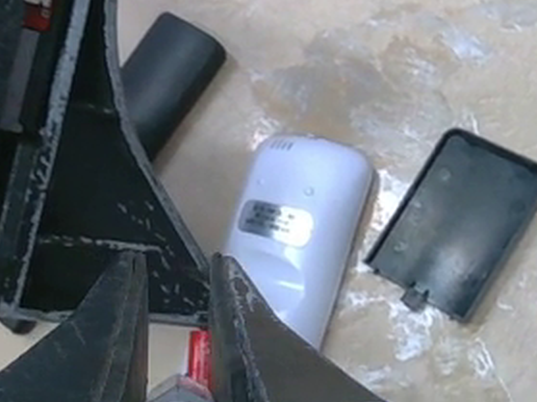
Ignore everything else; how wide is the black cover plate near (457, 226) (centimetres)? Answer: 3.7 centimetres.
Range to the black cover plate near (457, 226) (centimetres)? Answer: 24.8 centimetres.
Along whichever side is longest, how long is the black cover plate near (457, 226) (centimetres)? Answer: 6.0 centimetres.
